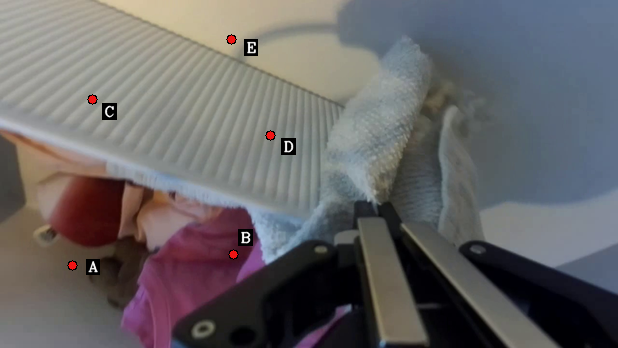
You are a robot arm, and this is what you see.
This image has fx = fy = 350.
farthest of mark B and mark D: Mark B
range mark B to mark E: 19.6 centimetres
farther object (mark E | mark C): Mark E
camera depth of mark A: 38.0 centimetres
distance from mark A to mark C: 28.8 centimetres
